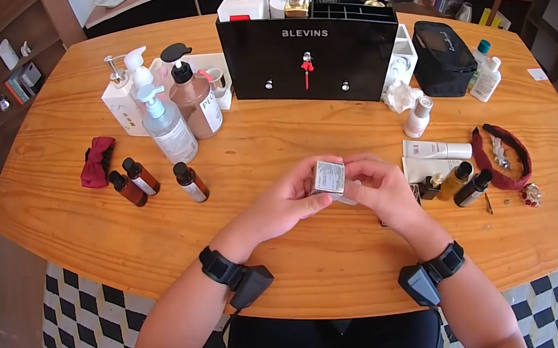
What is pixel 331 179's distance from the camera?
1.106 feet

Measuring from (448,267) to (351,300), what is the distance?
145mm

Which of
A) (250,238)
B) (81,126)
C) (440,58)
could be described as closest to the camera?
(250,238)

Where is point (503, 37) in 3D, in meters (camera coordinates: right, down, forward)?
(0.725, -0.434, 0.601)

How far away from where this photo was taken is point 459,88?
1.635 feet

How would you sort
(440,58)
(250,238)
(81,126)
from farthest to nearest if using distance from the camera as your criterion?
(81,126), (440,58), (250,238)

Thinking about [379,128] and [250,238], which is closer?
[250,238]

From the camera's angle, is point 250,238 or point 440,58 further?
point 440,58

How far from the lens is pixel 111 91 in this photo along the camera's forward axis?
453 millimetres

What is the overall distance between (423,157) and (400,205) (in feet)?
0.613

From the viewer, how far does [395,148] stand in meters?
0.478

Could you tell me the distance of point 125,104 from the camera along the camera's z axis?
471mm

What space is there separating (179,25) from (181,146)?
56.1 centimetres

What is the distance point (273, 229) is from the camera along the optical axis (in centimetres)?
35.7

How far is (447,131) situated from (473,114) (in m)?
0.098

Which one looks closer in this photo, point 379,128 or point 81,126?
point 379,128

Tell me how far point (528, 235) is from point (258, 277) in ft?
1.605

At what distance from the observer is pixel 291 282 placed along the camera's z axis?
1.299 feet

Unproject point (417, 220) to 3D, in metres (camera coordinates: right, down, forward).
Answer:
(0.168, 0.061, 0.312)

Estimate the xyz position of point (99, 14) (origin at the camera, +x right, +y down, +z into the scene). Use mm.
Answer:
(-1403, -1107, 1496)

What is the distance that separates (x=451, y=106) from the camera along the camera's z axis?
51.0 cm

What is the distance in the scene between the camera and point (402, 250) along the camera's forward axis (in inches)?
15.65

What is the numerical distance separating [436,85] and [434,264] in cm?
38.8
